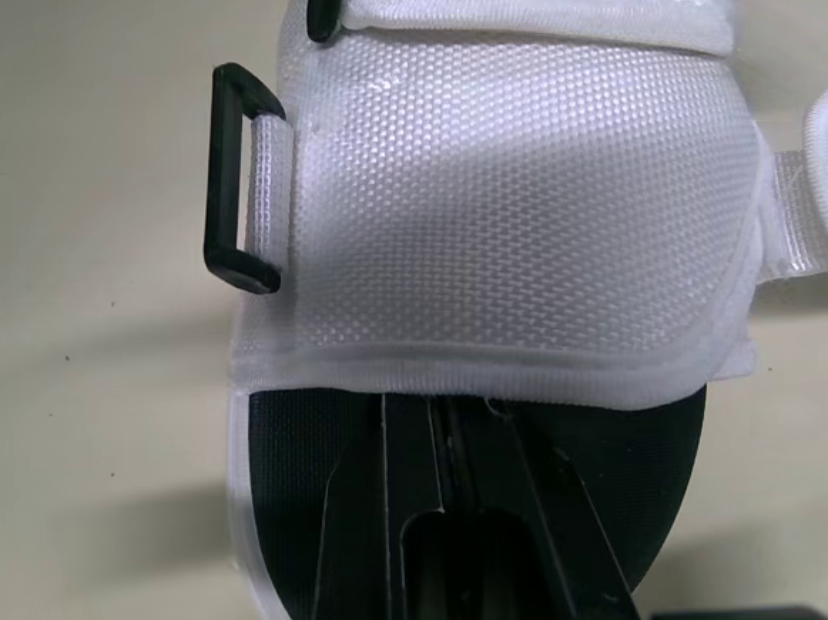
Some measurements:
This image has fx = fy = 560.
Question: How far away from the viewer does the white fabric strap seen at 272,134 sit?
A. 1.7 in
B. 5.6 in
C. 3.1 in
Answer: C

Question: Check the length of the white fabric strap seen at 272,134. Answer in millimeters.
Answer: 21 mm

